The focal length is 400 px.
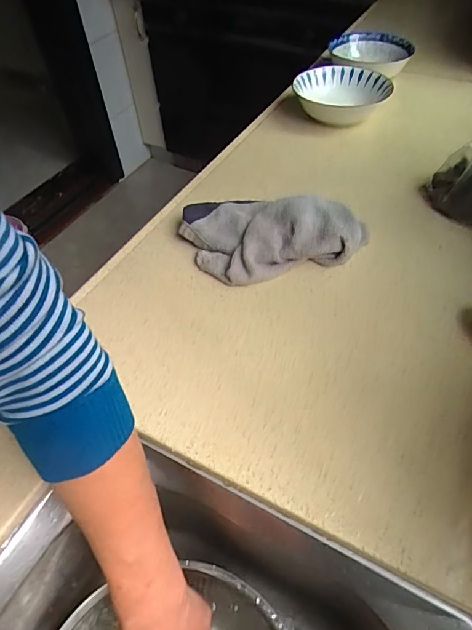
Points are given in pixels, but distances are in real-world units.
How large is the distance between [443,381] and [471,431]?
0.053m

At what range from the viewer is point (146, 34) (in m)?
1.937

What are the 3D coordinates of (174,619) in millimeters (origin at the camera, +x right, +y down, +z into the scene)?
(-51, 255, 340)

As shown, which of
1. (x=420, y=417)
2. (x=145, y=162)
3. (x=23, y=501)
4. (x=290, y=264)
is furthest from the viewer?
(x=145, y=162)

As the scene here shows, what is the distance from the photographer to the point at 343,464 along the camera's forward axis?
35.5cm

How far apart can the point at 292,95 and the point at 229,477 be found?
0.727 m

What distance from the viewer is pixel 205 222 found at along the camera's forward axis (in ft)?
1.758

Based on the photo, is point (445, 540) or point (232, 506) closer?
point (445, 540)

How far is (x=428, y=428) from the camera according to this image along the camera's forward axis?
14.70 inches

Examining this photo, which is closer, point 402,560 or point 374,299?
point 402,560

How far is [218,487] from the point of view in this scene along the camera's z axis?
1.205 feet

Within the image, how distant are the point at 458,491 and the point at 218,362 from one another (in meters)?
0.243

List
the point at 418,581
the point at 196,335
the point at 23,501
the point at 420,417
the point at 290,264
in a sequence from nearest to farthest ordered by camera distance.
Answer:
1. the point at 418,581
2. the point at 23,501
3. the point at 420,417
4. the point at 196,335
5. the point at 290,264

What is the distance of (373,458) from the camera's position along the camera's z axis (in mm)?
357

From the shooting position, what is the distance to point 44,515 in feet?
1.170

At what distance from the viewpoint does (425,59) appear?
32.35 inches

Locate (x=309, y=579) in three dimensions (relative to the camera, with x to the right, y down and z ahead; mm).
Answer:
(69, 248, 381)

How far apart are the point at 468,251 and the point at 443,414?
247mm

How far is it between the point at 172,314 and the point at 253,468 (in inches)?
7.68

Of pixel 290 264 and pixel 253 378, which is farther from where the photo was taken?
pixel 290 264

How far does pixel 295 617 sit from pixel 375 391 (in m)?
0.269

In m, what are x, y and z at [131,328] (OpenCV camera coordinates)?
(-0.118, 0.015, 0.458)

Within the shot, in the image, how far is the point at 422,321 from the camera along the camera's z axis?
1.482 feet
